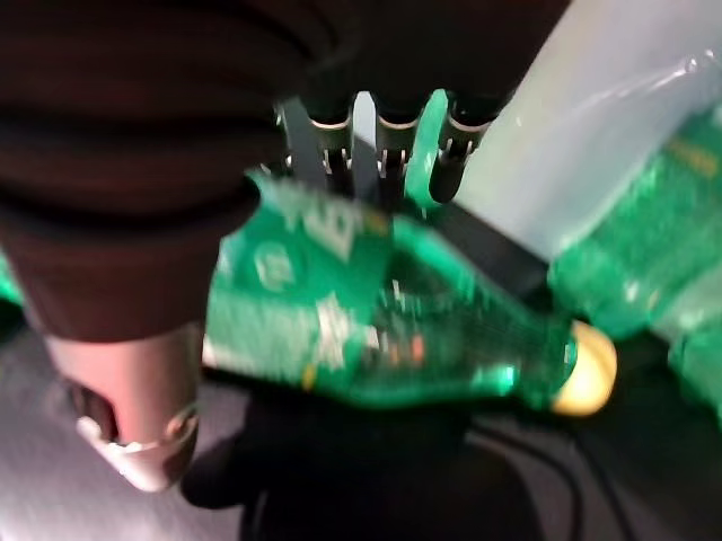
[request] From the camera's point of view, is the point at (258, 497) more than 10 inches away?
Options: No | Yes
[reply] No
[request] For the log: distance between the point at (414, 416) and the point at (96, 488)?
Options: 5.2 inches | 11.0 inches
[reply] 5.2 inches
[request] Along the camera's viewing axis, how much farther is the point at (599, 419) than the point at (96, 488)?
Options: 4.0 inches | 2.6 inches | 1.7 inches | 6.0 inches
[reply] 1.7 inches
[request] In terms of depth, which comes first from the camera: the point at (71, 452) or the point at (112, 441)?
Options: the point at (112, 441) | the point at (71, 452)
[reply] the point at (112, 441)
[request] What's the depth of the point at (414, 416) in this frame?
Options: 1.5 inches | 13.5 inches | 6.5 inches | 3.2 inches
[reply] 6.5 inches
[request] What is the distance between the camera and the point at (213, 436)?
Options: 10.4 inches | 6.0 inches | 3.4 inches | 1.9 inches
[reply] 6.0 inches
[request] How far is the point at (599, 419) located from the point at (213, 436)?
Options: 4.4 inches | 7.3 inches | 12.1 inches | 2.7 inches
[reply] 7.3 inches
